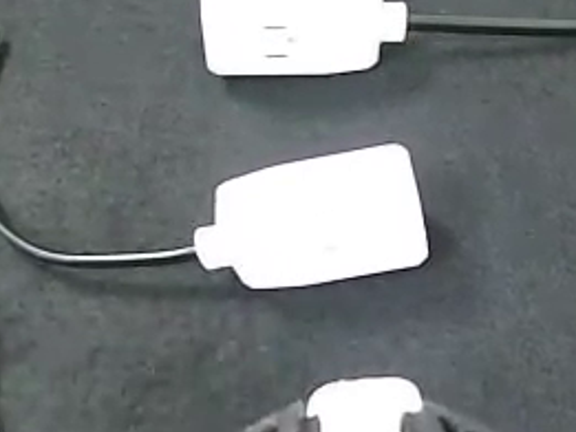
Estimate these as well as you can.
1. Report the depth value at the surface at (230, 27). Report lengths in inches.
Looks like 10.7 in.
2. Determine the distance from the surface at (188, 115) to the surface at (508, 327). Report lengths in inches.
Straight line: 4.2 in.
3. Depth to the surface at (179, 201), please. Report lengths in inches.
Around 10.7 in.
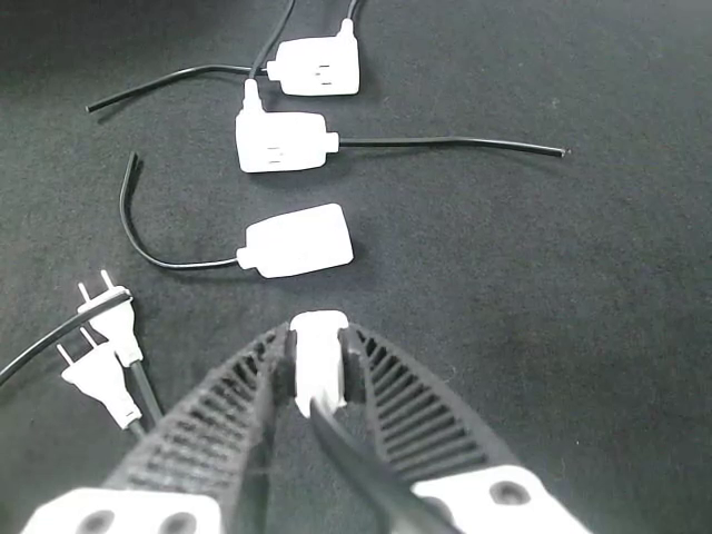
4. Report the depth value at the corded plug at pixel (320, 373). Report lengths in inches.
Looks like 4.9 in.
5. Determine the distance from the surface at (423, 508) to the surface at (537, 467). Report lengths in inches.
Straight line: 6.1 in.
6. Depth to the surface at (628, 189), please. Report lengths in inches.
Around 10.3 in.
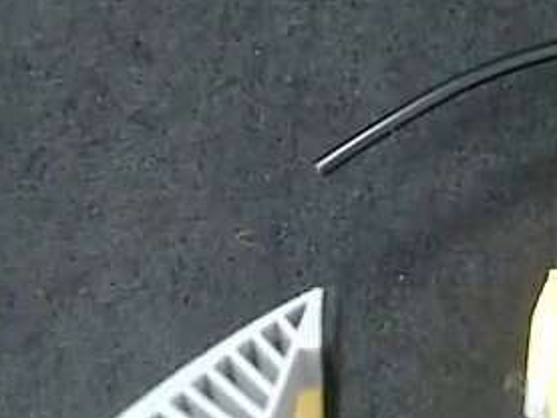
7. Report the depth value at the surface at (9, 31). Report lengths in inches.
Looks like 7.9 in.
8. Determine the distance from the surface at (463, 5) to the surface at (9, 31). Report lengths in inches.
Straight line: 3.8 in.
9. Depth to the surface at (370, 111), please. Report lengths in inches.
Around 7.1 in.
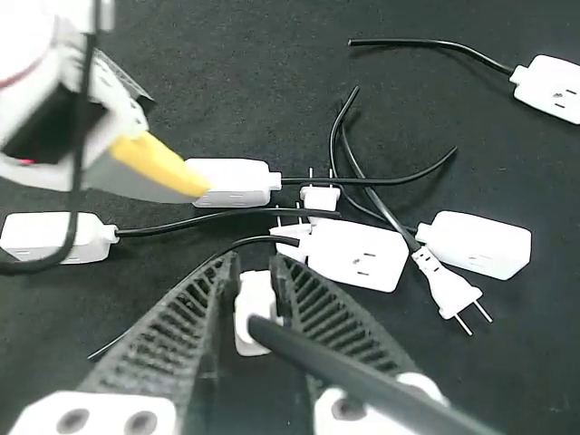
10. Report the depth value at the small white plug at pixel (255, 294). Report lengths in inches.
Looks like 4.7 in.
11. Determine the distance from the surface at (39, 225) to the small white plug at pixel (255, 294). Report lengths in inches.
Straight line: 6.2 in.
12. Depth to the surface at (550, 365), please. Report lengths in inches.
Around 8.2 in.
